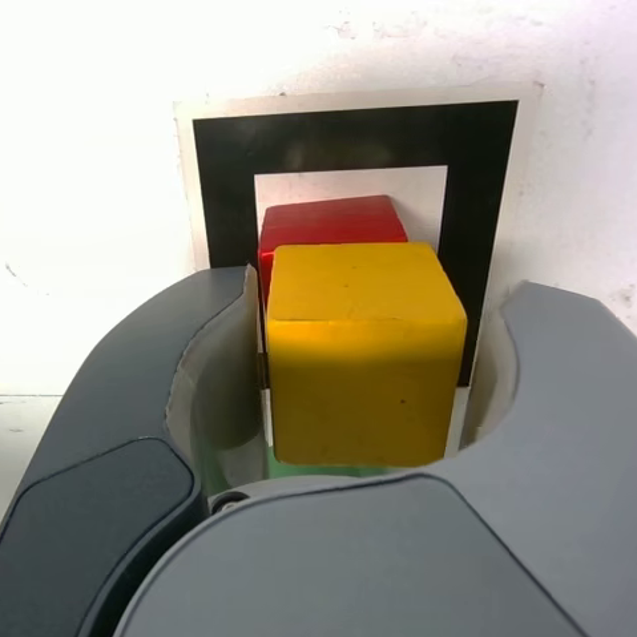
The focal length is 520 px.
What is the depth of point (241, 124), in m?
0.16
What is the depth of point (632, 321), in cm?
18.4
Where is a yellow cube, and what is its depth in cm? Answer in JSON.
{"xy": [363, 349], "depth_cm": 10.2}
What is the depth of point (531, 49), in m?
0.14
